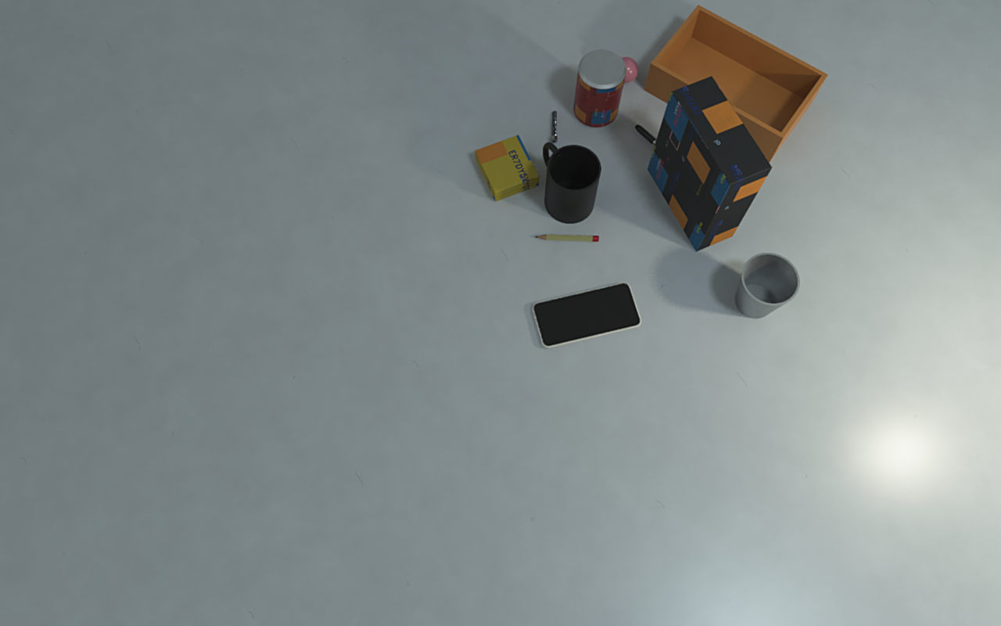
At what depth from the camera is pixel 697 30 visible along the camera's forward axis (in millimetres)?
1349

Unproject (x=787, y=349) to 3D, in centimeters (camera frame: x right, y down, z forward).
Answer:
(42.0, 5.3, 116.6)

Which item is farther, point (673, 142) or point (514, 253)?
point (514, 253)

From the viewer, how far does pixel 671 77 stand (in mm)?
1267

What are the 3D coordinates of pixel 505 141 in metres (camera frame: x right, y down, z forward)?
(0.008, -0.273, 1.266)

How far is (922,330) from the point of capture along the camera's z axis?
1.175m

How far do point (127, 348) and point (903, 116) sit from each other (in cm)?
127.9

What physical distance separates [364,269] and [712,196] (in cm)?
52.3

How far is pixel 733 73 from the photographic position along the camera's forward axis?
1.341 meters

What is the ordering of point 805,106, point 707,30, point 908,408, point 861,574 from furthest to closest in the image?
point 707,30, point 805,106, point 908,408, point 861,574

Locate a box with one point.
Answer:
(507,167)

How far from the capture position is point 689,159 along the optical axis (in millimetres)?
1119

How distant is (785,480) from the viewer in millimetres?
1097

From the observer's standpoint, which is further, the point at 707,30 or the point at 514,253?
the point at 707,30

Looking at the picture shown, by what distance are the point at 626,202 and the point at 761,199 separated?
21.4 centimetres

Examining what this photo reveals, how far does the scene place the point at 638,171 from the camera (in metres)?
1.277

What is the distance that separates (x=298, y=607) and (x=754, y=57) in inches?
43.09

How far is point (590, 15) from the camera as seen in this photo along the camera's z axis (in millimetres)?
1392
